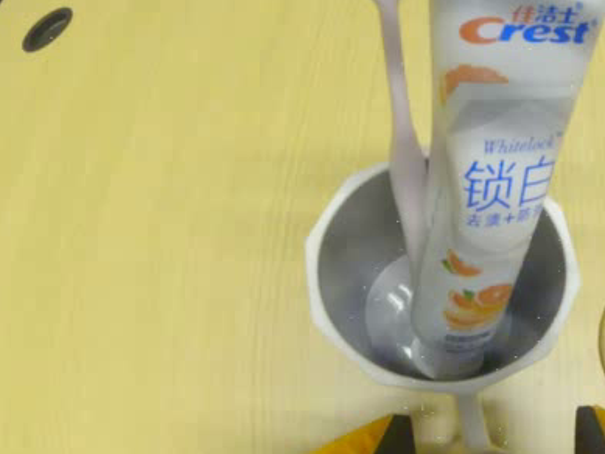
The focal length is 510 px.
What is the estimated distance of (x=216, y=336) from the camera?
24.1 cm

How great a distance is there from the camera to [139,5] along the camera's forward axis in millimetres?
364

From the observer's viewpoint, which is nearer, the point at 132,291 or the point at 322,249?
the point at 322,249

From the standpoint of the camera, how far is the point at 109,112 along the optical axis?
0.320 meters

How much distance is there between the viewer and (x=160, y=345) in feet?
0.809

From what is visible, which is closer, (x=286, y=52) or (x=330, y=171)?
(x=330, y=171)

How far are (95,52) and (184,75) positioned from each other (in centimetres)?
10.8

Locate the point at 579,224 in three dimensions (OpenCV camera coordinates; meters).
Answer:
(0.135, 0.000, 0.215)

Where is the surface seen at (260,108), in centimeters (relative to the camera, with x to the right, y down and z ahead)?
(-2.8, -7.8, 28.7)

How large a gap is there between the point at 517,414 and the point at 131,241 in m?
0.226

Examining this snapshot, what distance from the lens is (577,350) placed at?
0.642 ft

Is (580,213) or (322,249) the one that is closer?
(322,249)

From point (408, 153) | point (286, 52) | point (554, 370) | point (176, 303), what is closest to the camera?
point (408, 153)

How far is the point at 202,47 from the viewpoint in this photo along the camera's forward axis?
0.322 metres

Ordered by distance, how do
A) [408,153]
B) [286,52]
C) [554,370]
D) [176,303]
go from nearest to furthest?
1. [408,153]
2. [554,370]
3. [176,303]
4. [286,52]

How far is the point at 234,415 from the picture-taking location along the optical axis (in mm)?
224

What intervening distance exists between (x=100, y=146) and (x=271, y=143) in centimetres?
12.6

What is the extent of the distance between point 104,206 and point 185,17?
0.554 feet

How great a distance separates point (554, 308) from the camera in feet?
0.416

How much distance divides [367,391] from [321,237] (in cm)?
10.6

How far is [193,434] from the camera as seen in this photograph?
22.5 centimetres

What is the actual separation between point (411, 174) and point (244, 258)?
0.135m

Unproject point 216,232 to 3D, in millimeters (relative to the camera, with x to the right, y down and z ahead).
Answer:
(-47, 4, 263)
